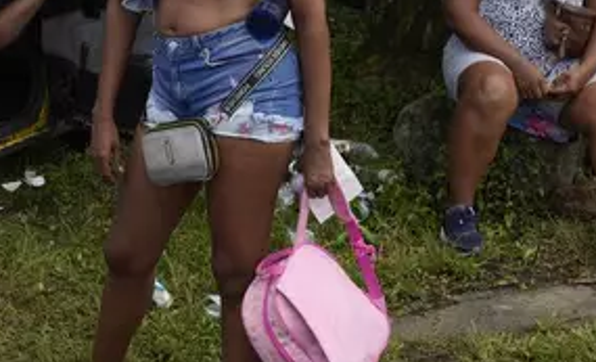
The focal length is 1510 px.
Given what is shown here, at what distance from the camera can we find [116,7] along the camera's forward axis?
376 centimetres

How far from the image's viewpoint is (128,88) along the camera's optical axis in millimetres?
5891

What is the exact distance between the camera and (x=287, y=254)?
11.6 feet

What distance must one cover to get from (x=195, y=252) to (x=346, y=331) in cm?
175

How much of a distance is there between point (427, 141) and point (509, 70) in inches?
20.2

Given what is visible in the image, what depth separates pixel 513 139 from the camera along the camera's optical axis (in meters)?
5.75

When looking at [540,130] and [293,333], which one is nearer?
[293,333]

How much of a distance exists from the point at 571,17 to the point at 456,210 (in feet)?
2.73

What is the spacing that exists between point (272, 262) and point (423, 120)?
2510 millimetres

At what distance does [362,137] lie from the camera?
645cm

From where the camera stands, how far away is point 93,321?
4.74 m

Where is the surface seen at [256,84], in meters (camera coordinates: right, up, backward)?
(-0.10, 0.23, -3.54)

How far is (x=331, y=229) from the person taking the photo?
546cm

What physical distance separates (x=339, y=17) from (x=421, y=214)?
2.84 meters

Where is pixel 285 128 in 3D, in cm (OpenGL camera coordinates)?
(-3, 12, -357)

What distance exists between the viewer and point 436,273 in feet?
17.0

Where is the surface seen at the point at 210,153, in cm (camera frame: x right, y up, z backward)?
(-21, 6, -354)

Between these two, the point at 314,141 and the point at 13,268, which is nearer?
the point at 314,141

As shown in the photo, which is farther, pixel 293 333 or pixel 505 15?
pixel 505 15

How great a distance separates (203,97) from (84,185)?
2396 mm

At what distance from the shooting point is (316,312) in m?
3.49
